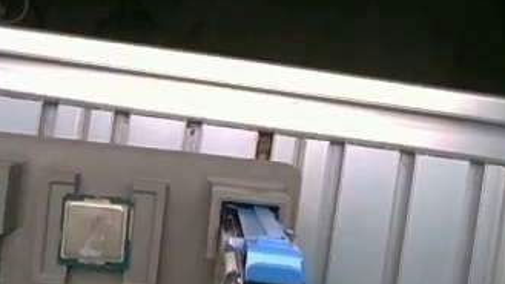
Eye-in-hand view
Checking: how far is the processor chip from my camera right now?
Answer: 31.4 cm
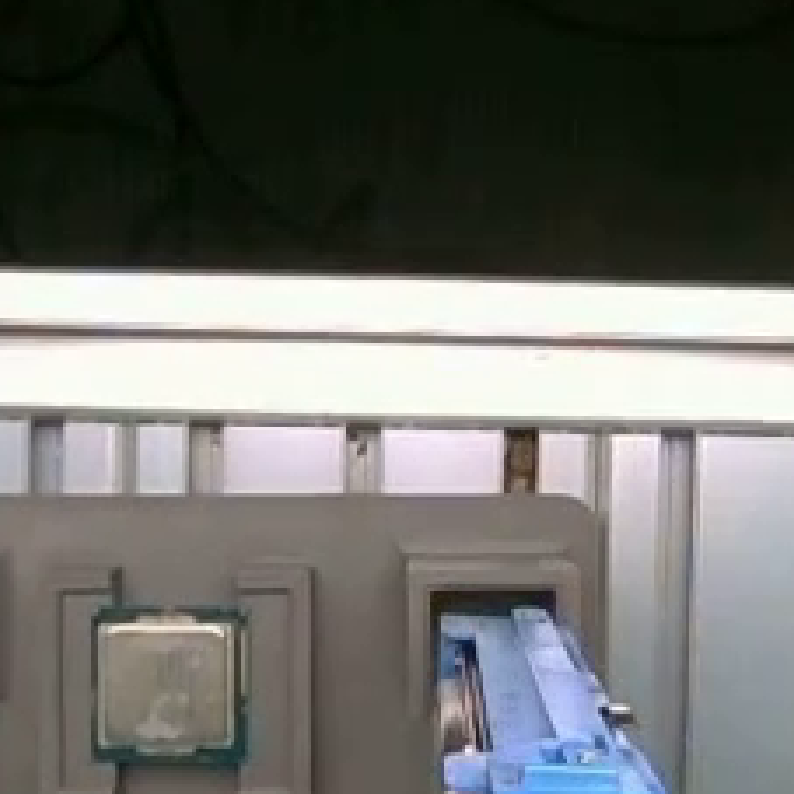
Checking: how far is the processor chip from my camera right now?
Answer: 33.1 cm
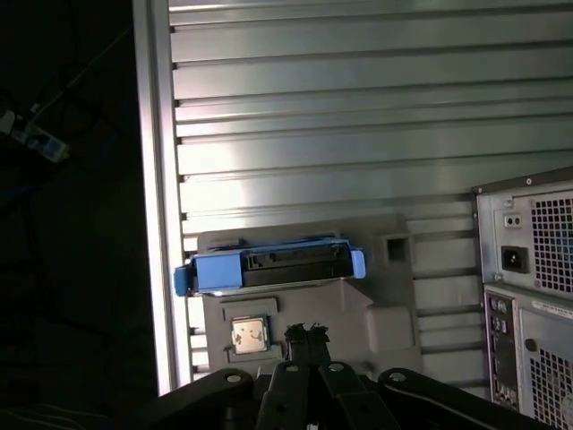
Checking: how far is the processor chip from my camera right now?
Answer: 34.9 cm
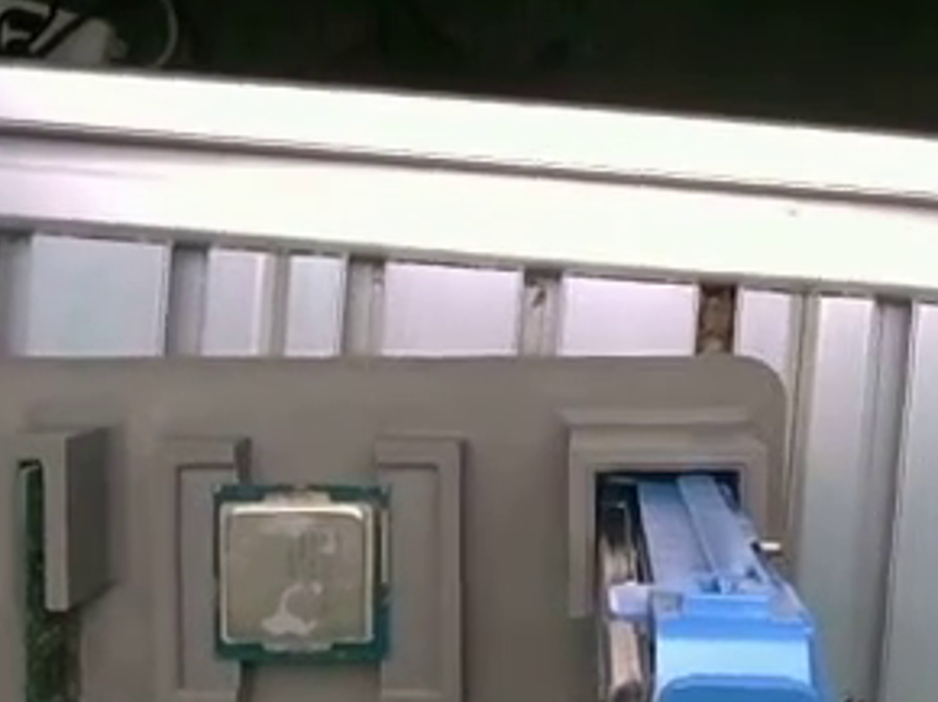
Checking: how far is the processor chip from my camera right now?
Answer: 27.0 cm
